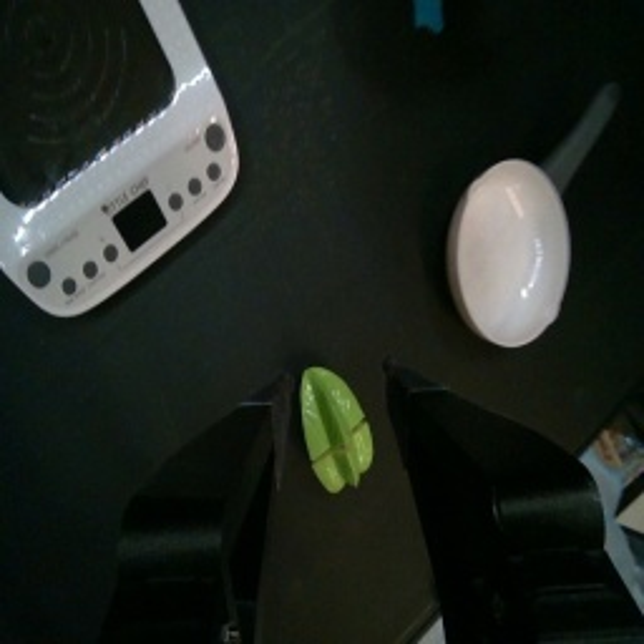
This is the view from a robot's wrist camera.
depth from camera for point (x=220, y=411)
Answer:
30.8 cm
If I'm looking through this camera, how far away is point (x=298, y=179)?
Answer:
31.3 cm
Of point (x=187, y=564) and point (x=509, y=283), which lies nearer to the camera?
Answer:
Point (x=187, y=564)
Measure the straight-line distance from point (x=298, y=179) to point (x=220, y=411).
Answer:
15.0 cm
